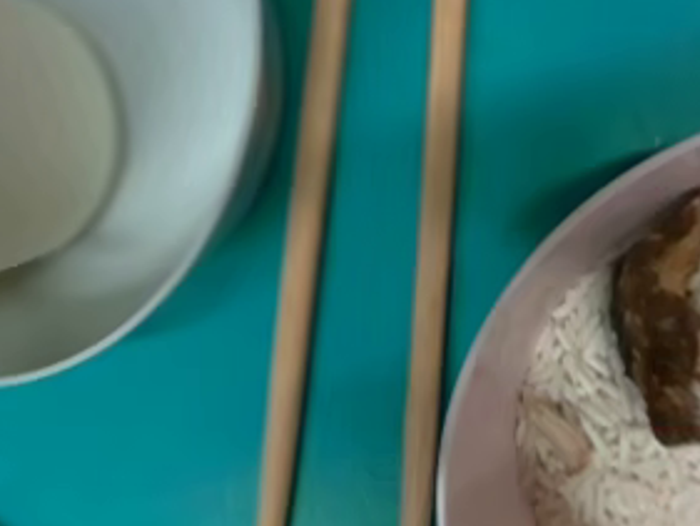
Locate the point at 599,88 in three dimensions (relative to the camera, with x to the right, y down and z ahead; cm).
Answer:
(4.8, -3.3, 15.9)

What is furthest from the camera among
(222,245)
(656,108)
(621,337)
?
(222,245)

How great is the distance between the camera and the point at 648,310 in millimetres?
129

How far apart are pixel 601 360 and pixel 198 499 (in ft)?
0.327

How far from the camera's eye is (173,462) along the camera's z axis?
186 mm

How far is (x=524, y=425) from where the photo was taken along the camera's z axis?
0.462 feet

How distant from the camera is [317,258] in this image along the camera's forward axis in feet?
0.561

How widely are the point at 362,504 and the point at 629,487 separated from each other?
0.059 metres

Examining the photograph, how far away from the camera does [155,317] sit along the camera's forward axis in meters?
0.185

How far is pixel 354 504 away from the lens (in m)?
0.176

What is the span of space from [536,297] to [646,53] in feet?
0.192

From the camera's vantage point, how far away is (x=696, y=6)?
0.154m

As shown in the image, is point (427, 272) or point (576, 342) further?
point (427, 272)

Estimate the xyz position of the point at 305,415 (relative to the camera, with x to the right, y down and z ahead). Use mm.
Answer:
(-10, 34, 177)

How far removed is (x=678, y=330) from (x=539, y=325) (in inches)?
0.85

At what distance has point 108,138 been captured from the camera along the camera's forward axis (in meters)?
0.176

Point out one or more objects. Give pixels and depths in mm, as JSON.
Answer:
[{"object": "brown scrap", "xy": [686, 330], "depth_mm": 129}]

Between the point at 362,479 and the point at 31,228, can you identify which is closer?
the point at 31,228
